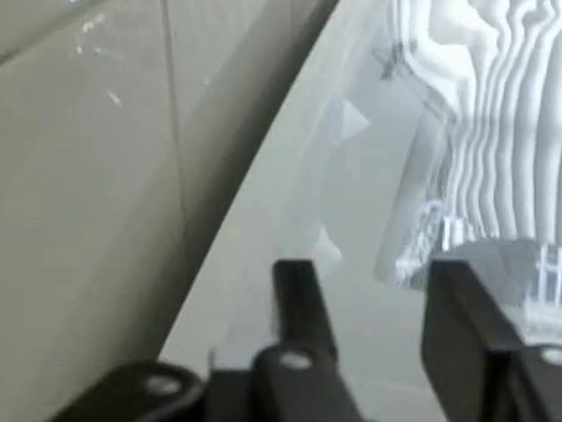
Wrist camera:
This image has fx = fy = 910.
[request] Need depth of the spot at pixel (309, 39) from the camera.
[reply] Somewhere near 50.6 cm.
[request] Need depth of the spot at pixel (246, 107) from the camera.
[reply] Somewhere near 40.5 cm.
[request] Need depth of the spot at pixel (27, 82) from the camera.
[reply] Somewhere near 22.7 cm.
[request] Need depth of the spot at pixel (53, 224) from the camera.
[reply] Somewhere near 24.9 cm.
[request] Need depth of the spot at pixel (82, 204) from the camera.
[reply] Somewhere near 26.4 cm.
[request] Need depth of the spot at pixel (46, 279) from the camera.
[reply] Somewhere near 24.8 cm.
[request] The spot at pixel (168, 42) is how far from the camera?
[reply] It's 31.2 cm away.
[request] Report the point-to-point distance between the spot at pixel (168, 42) and the spot at pixel (53, 224).
[reply] 9.2 cm or so.
